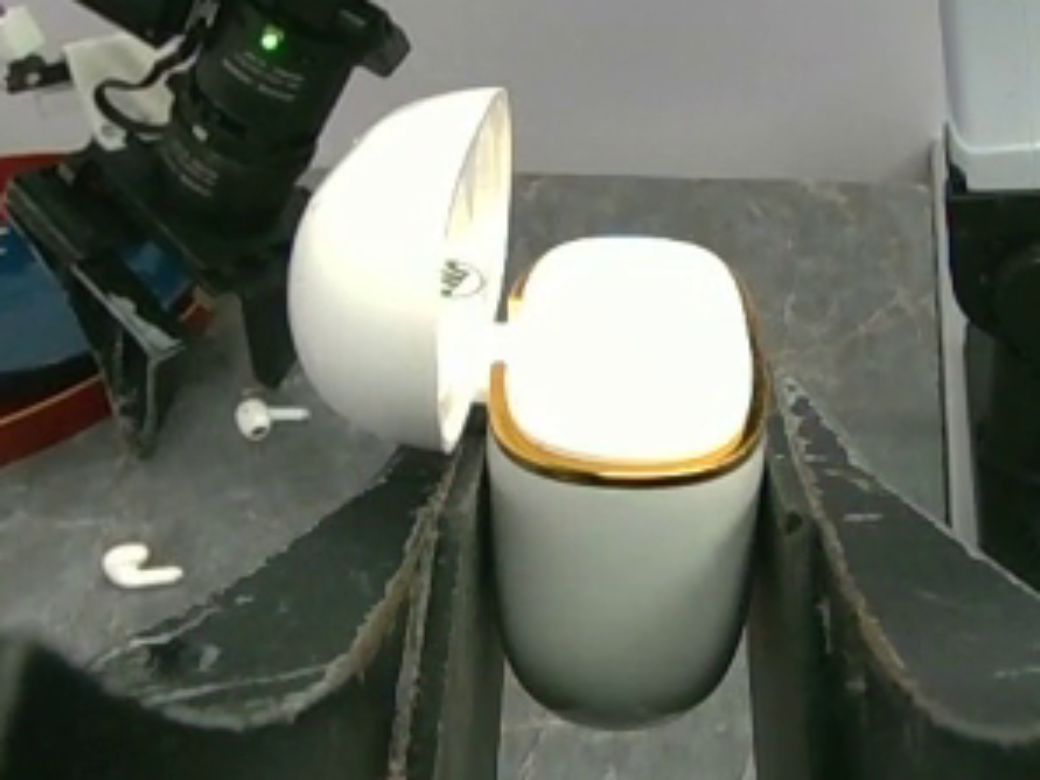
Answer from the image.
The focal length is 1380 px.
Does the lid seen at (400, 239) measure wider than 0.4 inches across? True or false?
True.
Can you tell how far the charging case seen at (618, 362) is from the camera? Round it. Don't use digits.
Five inches.
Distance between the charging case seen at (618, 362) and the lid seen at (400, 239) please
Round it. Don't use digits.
One inch.
